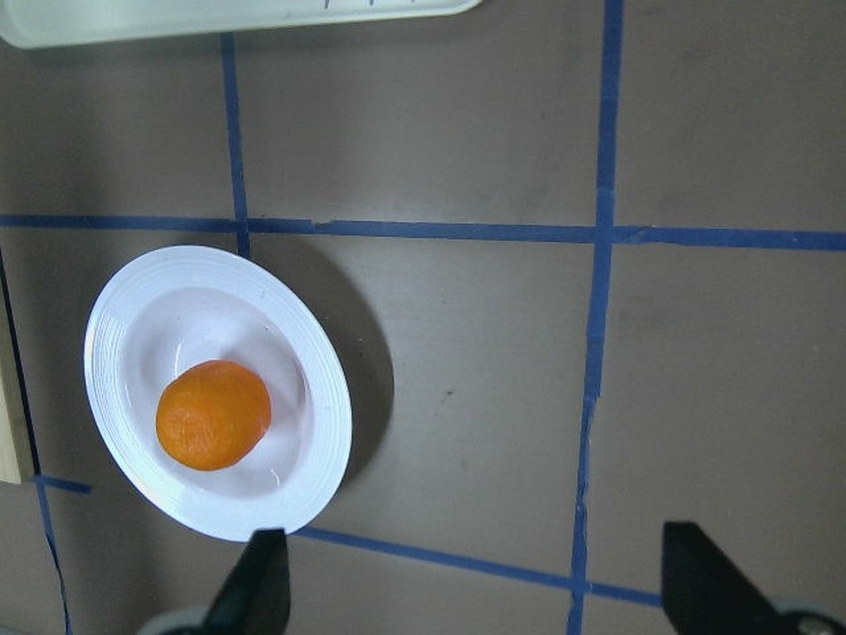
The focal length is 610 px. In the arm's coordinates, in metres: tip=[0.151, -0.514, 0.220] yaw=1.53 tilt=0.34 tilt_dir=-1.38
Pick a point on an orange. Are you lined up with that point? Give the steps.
Orange: at (213, 416)
Going straight down, the gripper lands at: (571, 339)
Error right in the picture ≈ -0.217 m
Error up in the picture ≈ -0.047 m
Picture right, in the arm's axes = (cos(yaw), sin(yaw)) = (cos(1.53), sin(1.53)) = (0.041, 0.999)
Picture up, in the arm's axes = (-sin(yaw), cos(yaw)) = (-0.999, 0.041)
Move = error right × picture right + error up × picture up = -0.217 × (0.041, 0.999) + (-0.047) × (-0.999, 0.041) = (0.038, -0.219) m
Target = tip + move = (0.151, -0.514) + (0.038, -0.219) = (0.189, -0.733) m
Distance to move = √(0.038² + (-0.219)²) = 0.222 m
Lined up (within 0.02 m)? 0.222 ≥ 0.02, so no
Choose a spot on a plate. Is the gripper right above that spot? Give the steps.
Plate: at (183, 307)
Going straight down, the gripper lands at: (571, 339)
Error right in the picture ≈ -0.271 m
Error up in the picture ≈ 0.014 m
Picture right, in the arm's axes = (cos(yaw), sin(yaw)) = (cos(1.53), sin(1.53)) = (0.041, 0.999)
Picture up, in the arm's axes = (-sin(yaw), cos(yaw)) = (-0.999, 0.041)
Move = error right × picture right + error up × picture up = -0.271 × (0.041, 0.999) + 0.014 × (-0.999, 0.041) = (-0.025, -0.270) m
Target = tip + move = (0.151, -0.514) + (-0.025, -0.270) = (0.126, -0.784) m
Distance to move = √((-0.025)² + (-0.270)²) = 0.271 m
Lined up (within 0.02 m)? 0.271 ≥ 0.02, so no
